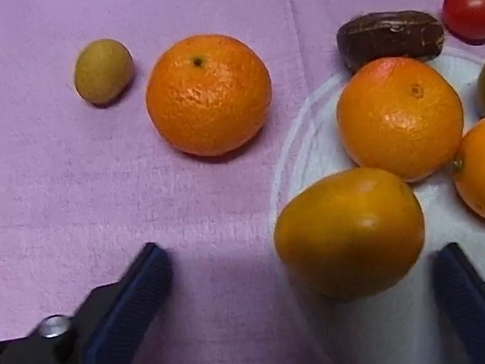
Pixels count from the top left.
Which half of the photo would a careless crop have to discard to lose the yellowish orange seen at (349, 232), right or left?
Right

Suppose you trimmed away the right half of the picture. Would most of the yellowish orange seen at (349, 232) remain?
No

